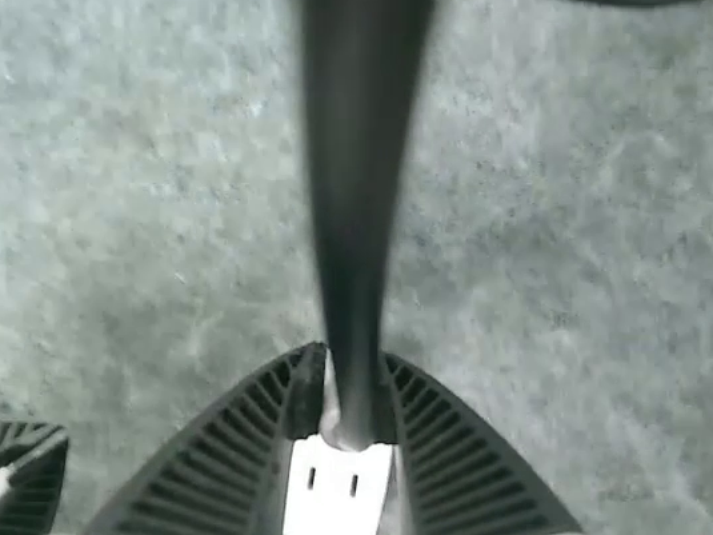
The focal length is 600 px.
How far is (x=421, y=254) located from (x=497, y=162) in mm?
38

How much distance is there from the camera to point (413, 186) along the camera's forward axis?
0.193 meters

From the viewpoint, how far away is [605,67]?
185 millimetres

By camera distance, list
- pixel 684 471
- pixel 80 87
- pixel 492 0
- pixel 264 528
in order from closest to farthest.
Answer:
pixel 264 528, pixel 684 471, pixel 492 0, pixel 80 87

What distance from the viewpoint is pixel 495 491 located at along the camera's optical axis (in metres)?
0.089

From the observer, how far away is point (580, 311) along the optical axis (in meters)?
0.181

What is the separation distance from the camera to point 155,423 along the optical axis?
0.663ft

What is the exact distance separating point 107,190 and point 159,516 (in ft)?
0.503

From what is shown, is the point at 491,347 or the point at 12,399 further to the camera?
the point at 12,399

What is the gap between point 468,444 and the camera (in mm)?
99

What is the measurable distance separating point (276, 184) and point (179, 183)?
1.33 inches

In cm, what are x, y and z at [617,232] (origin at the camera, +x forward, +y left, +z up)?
(18.1, -8.0, 1.1)

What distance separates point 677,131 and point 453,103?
6.9 centimetres

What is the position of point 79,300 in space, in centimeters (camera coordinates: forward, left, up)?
(21.0, 9.4, -1.1)

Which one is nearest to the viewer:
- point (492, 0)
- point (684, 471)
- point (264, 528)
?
point (264, 528)

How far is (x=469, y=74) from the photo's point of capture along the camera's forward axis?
193 mm

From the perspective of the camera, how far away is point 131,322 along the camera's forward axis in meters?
0.206

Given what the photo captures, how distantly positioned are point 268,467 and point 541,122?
0.141 m

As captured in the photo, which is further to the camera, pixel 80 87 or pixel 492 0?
pixel 80 87

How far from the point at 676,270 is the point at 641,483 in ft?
0.211

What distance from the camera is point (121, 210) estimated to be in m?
0.210

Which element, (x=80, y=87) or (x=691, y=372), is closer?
(x=691, y=372)

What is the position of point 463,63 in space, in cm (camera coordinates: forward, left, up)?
(19.4, -3.5, 6.6)
